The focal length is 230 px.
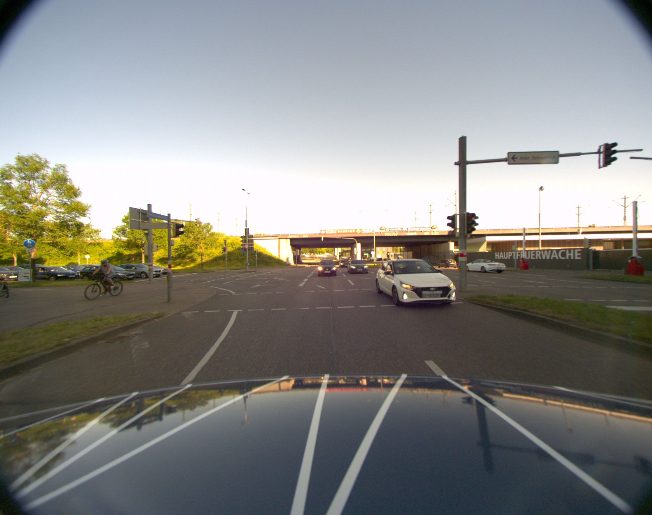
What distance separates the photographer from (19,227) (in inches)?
621

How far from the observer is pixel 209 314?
7392mm

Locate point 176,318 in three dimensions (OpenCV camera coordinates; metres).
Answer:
(-4.66, 1.81, 7.06)

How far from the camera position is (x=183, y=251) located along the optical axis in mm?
48683

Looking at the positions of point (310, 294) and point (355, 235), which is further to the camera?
point (355, 235)

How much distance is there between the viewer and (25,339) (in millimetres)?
4998

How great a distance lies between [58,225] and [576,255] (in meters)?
50.4

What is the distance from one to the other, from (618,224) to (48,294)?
262 ft

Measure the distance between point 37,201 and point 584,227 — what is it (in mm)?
76588

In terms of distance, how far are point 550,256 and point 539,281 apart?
1848cm

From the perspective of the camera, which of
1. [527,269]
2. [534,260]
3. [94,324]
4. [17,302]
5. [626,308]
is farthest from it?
[534,260]

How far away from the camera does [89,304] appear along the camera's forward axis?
30.2ft

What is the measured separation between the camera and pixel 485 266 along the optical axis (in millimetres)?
23725

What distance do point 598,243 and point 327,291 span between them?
171 ft

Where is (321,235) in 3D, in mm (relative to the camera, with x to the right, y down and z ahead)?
(-1198, -5294, 50164)

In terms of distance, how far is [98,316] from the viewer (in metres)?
7.18

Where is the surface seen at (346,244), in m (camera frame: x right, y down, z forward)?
(5.20, -4.32, 62.26)

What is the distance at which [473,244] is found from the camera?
139 ft

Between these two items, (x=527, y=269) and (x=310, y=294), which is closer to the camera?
(x=310, y=294)

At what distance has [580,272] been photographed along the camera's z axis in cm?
2145

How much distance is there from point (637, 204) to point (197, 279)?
35.6 metres

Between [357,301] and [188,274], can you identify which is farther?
[188,274]

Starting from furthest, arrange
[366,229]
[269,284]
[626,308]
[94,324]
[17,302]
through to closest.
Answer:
[366,229] > [269,284] > [17,302] > [626,308] > [94,324]
